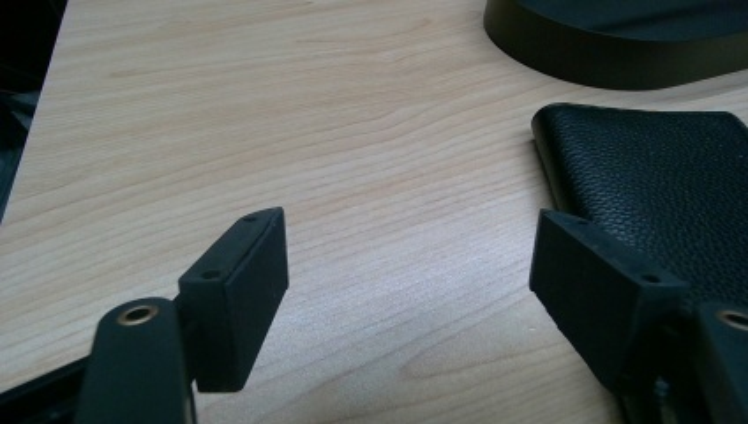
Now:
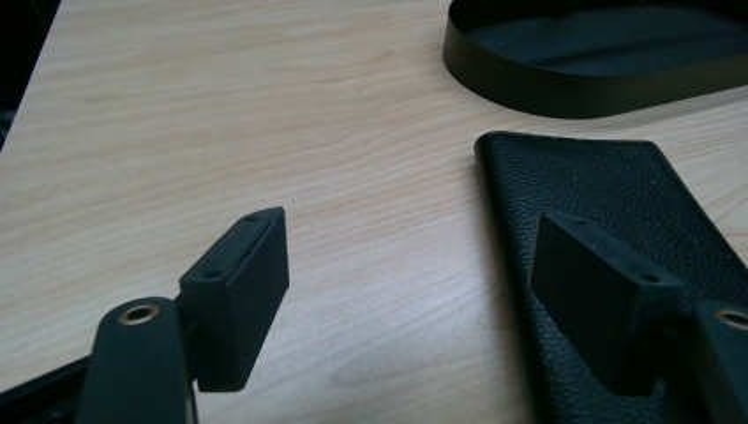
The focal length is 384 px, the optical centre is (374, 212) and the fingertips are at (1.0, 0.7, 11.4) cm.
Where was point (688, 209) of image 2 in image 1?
out of view
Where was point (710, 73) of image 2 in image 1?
out of view
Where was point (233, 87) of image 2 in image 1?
[265, 60]
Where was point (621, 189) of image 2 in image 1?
[705, 165]
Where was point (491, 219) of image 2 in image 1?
[559, 198]
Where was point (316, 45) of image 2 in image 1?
[348, 14]
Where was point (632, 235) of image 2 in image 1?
[725, 215]
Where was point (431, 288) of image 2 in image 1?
[498, 273]
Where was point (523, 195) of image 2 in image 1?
[596, 171]
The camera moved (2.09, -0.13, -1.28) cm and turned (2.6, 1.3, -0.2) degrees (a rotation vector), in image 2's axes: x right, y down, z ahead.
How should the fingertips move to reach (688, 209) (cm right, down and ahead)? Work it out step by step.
Match in image 1: out of view, so can't triangulate
Depth ≈ 17.2 cm
Right of the camera = (x - centre x) · depth / focal length = (688 - 374) · 17.2 / 384 = 14.1 cm
Down from the camera = (y - centre y) · depth / focal length = (209 - 212) · 17.2 / 384 = -0.1 cm
From the fingertips = (right, down, depth) - fingertips = (14.1, -0.1, 17.2) - (1.0, 0.7, 11.4) = (13.1, -0.8, 5.8) cm
Between the fingers? no
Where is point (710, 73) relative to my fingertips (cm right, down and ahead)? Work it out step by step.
Match in image 1: out of view, so can't triangulate
Depth ≈ 24.9 cm
Right of the camera ≈ 22.0 cm
Down from the camera ≈ -9.1 cm
From the fingertips = (right, down, depth) - fingertips = (22.0, -9.1, 24.9) - (1.0, 0.7, 11.4) = (21.0, -9.8, 13.5) cm
Between the fingers? no
